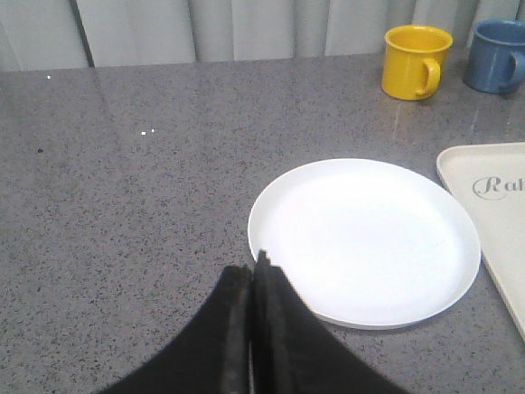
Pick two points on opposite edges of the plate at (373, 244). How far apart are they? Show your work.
Actual size ≈ 18.1 cm
Edges: (291, 170), (443, 309)
Size in pixels = √((443 - 291)² + (309 - 170)²) = 206 px
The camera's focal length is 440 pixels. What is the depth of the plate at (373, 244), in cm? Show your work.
Distance from the camera = focal length · actual size / size in pixels = 440 · 18.1 / 206 = 38.7 cm
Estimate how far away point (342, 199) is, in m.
0.421
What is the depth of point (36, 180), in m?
0.467
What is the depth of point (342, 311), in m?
0.331
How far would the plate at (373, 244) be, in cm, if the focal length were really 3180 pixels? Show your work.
Distance from the camera = focal length · actual size / size in pixels = 3180 · 18.1 / 206 = 279.4 cm
